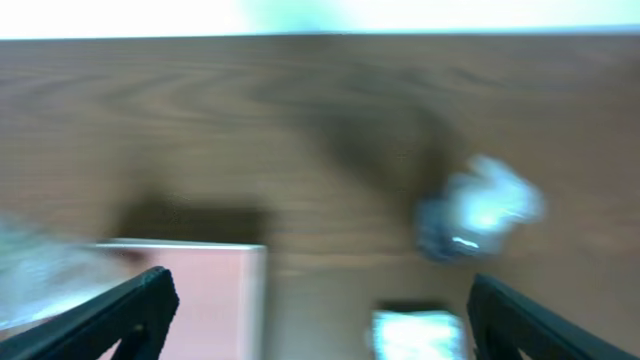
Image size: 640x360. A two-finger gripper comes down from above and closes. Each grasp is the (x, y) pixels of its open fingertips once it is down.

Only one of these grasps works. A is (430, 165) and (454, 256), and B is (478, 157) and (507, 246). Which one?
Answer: B

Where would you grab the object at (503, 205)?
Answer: [[473, 164], [486, 241]]

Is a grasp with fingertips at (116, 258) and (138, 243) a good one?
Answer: No

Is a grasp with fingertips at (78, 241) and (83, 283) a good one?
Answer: No

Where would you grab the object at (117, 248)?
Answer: [[125, 264], [129, 236]]

